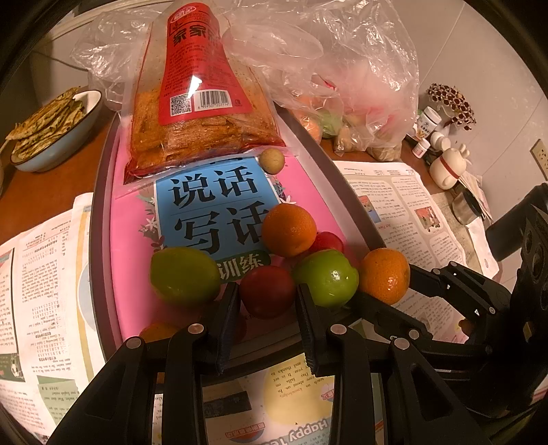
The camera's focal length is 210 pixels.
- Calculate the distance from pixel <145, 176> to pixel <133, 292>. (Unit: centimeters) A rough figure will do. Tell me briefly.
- Around 11 cm.
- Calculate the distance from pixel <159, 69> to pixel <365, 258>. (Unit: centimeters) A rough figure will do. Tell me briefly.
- Around 27 cm.
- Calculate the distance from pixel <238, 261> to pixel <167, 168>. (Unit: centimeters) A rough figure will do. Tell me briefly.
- Around 12 cm.
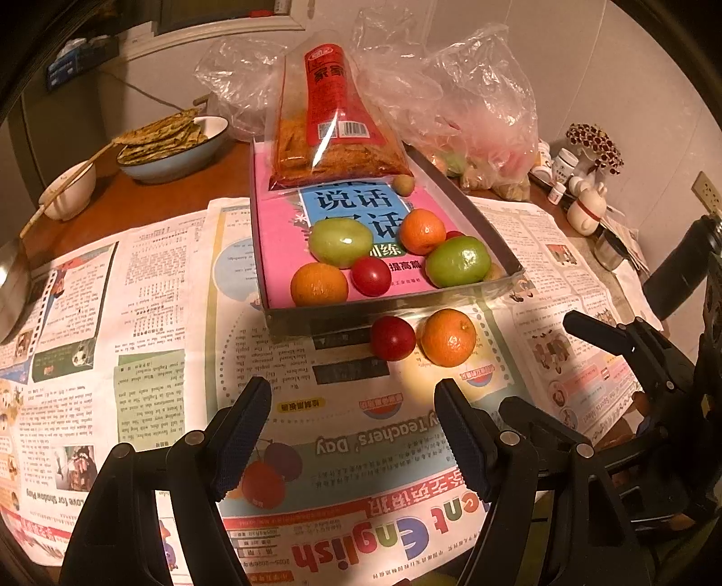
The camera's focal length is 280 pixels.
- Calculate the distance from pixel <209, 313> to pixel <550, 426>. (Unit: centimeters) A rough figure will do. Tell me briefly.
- Around 23 cm.
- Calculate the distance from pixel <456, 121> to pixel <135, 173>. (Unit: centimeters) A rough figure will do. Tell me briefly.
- Around 44 cm.
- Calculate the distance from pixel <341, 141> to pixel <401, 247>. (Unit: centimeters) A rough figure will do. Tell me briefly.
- Around 14 cm.
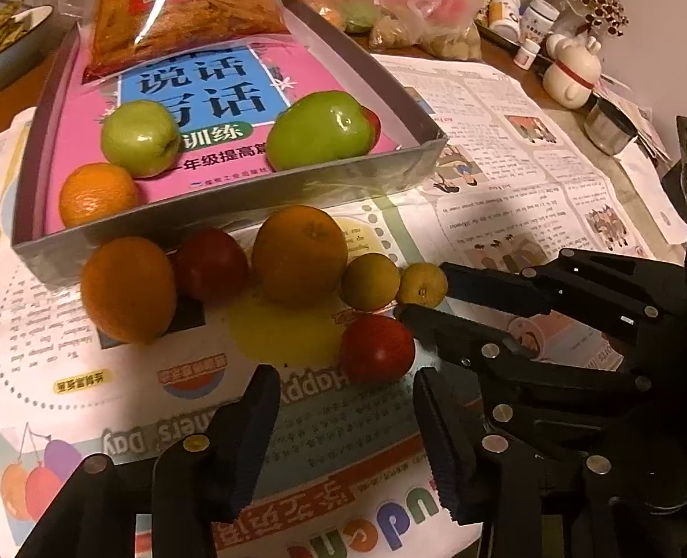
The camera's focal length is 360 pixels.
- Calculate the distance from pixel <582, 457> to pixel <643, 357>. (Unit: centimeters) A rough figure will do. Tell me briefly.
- Around 6 cm.
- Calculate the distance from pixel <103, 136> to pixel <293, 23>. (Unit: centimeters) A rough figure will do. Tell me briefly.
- Around 23 cm.
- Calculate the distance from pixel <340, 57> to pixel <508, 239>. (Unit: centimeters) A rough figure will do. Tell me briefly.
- Around 19 cm.
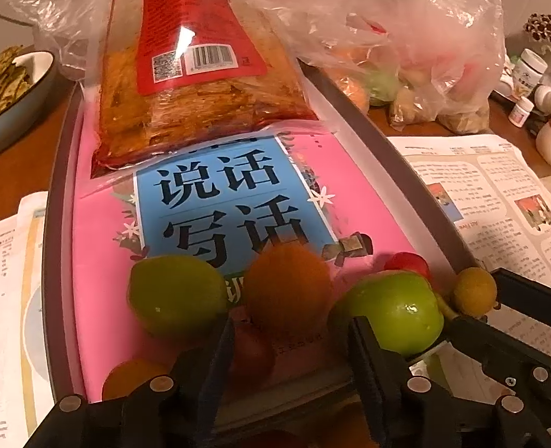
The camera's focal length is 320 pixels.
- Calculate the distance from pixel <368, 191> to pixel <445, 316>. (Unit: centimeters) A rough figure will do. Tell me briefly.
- Around 12 cm.
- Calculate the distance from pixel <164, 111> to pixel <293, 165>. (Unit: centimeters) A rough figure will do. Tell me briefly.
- Around 10 cm.
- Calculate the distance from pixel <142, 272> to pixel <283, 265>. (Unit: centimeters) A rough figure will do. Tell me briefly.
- Around 6 cm.
